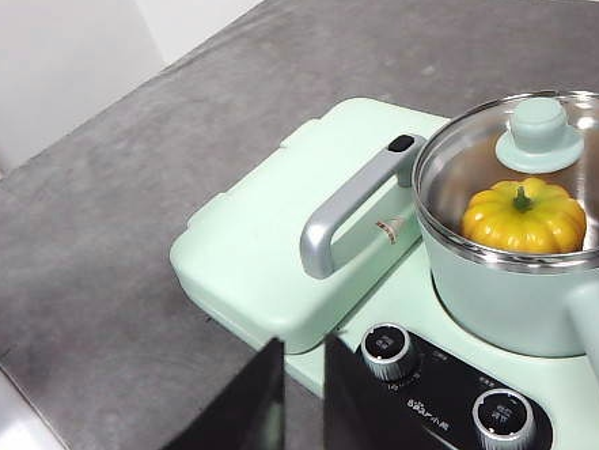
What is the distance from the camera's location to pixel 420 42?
816 mm

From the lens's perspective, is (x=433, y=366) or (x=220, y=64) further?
(x=220, y=64)

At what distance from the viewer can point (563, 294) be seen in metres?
0.338

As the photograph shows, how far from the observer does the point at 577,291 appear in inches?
13.17

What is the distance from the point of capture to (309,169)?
533mm

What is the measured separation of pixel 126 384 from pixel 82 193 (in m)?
0.327

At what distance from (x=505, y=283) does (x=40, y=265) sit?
54.0 centimetres

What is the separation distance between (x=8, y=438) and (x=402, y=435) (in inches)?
21.47

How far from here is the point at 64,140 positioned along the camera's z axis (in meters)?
0.901

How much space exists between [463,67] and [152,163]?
40.7cm

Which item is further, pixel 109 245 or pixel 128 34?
pixel 128 34

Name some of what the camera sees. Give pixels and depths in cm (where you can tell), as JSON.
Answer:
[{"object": "round glass lid", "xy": [596, 165]}, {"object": "mint-green cylindrical steamer pot", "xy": [563, 286], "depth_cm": 33.4}]

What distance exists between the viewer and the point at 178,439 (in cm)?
8.4

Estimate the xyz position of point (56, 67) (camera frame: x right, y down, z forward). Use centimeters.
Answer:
(-58.4, -37.9, 147.1)

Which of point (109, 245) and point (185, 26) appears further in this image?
point (185, 26)

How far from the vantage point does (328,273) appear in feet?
1.437

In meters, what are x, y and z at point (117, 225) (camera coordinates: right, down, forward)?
(-0.211, 0.000, 0.713)

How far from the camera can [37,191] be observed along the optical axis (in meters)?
0.818
